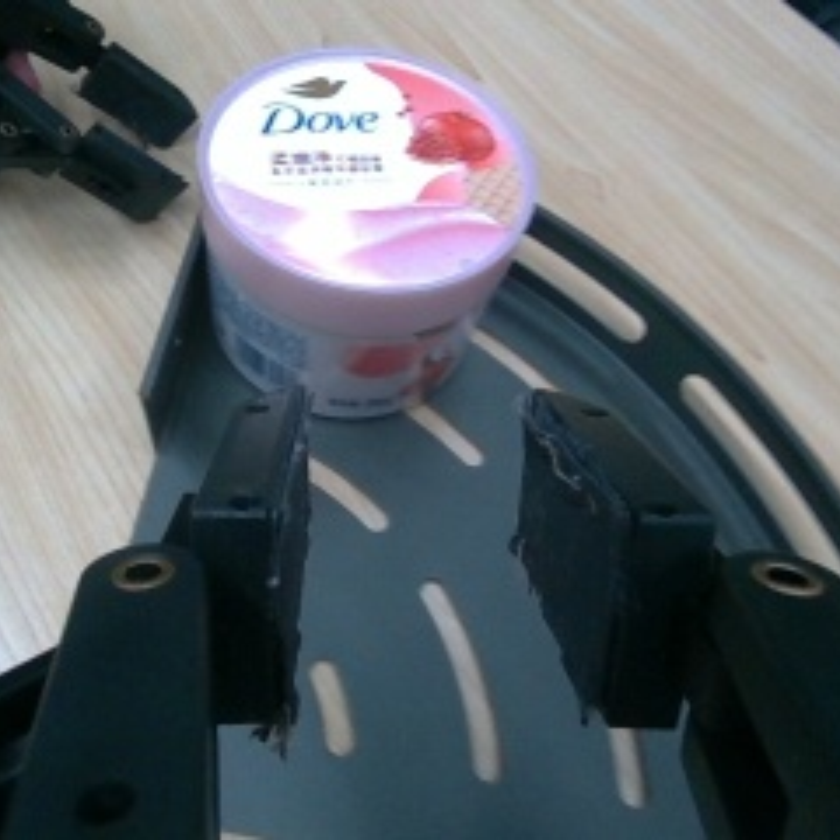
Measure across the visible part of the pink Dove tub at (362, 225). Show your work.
True size ~ 8.9 cm
Edges: (197, 159), (491, 290)
Size in the image = sqrt((491 - 197)**2 + (290 - 159)**2) = 322 px
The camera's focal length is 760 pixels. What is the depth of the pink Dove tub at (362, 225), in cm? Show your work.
Depth = focal length * true size / size in the image = 760 * 8.9 / 322 = 21.0 cm
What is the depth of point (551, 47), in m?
0.368
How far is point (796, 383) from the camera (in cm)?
28.4
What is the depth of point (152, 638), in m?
0.063
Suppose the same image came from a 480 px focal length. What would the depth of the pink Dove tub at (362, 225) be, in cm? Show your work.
Depth = focal length * true size / size in the image = 480 * 8.9 / 322 = 13.3 cm
